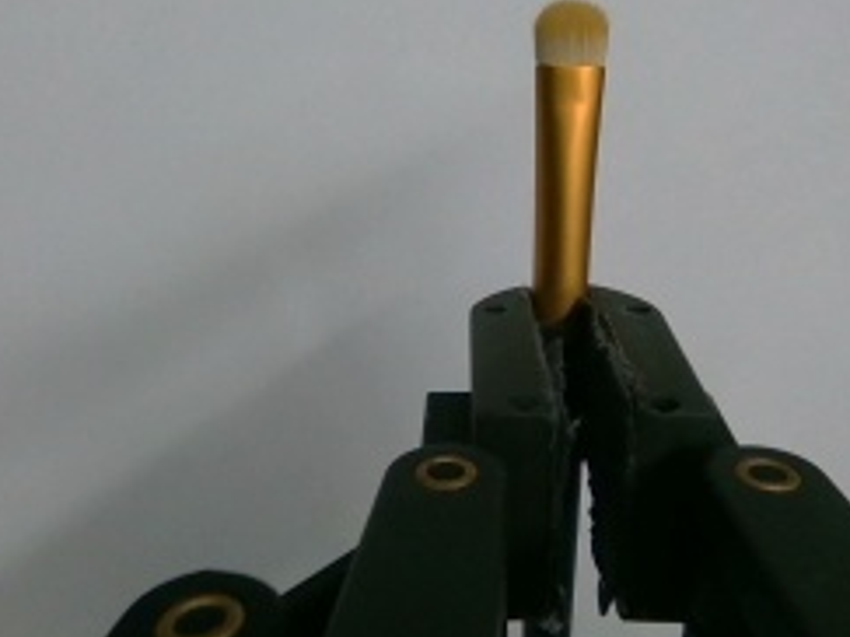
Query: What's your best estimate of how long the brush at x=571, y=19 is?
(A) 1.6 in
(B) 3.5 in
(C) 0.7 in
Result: (A) 1.6 in
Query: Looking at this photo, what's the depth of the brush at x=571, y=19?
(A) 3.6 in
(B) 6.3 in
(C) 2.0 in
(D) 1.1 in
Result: (A) 3.6 in
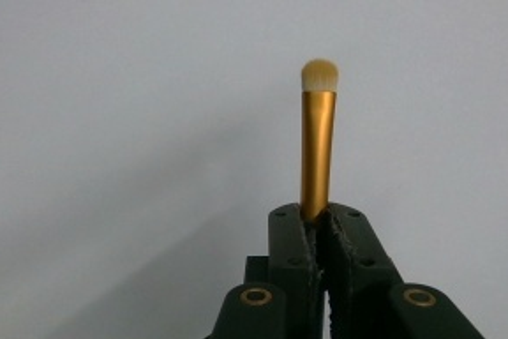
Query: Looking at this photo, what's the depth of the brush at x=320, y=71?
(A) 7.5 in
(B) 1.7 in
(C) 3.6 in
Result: (C) 3.6 in
